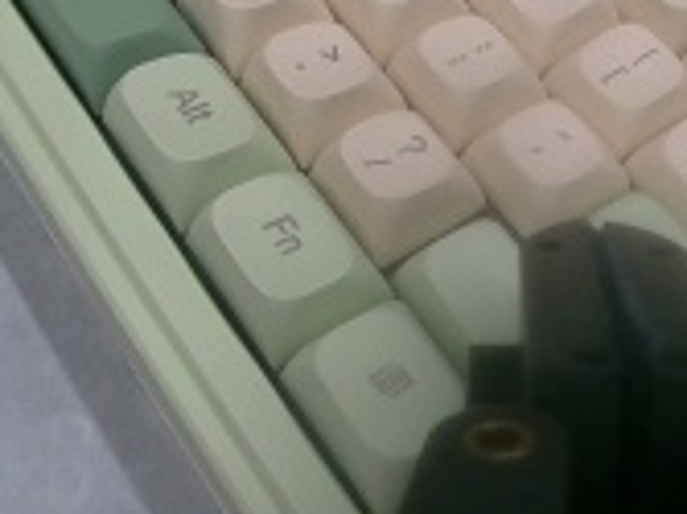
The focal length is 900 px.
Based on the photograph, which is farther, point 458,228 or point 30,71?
point 30,71

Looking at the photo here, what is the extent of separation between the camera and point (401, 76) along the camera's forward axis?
5.16 inches

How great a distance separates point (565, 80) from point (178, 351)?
6.6cm

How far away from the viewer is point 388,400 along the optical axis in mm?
103

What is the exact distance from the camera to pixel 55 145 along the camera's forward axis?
5.17 inches

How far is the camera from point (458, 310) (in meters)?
0.104

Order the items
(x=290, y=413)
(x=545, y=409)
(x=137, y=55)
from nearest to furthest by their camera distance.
(x=545, y=409) < (x=290, y=413) < (x=137, y=55)

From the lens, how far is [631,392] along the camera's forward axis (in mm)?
76

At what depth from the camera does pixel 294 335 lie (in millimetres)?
111

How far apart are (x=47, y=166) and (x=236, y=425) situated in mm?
47

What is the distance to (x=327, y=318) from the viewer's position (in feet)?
0.362

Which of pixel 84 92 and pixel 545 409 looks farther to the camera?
pixel 84 92

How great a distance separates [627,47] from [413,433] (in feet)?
0.220

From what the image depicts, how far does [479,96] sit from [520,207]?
1.8cm

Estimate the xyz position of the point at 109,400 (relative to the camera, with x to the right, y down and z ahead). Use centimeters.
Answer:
(-3.2, 2.0, 13.4)

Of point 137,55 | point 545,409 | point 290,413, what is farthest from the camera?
point 137,55

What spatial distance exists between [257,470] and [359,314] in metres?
0.022

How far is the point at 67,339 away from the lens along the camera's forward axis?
139 mm

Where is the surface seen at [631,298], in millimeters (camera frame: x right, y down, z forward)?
(27, 4, 82)

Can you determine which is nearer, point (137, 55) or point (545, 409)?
point (545, 409)

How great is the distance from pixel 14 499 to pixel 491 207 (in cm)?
7.4

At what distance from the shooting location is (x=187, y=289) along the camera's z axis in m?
0.119

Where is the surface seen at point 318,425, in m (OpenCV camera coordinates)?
(-0.003, 0.020, 0.108)
